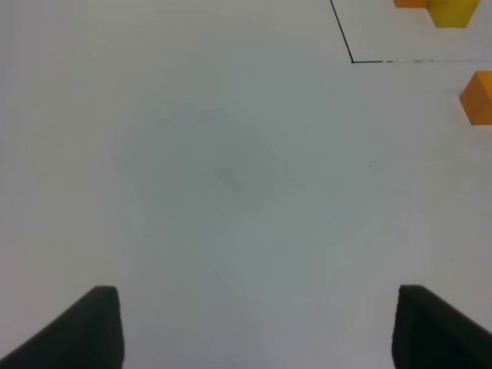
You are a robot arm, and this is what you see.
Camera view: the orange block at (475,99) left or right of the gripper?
right
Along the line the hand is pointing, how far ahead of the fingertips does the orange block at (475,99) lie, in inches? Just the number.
14.3
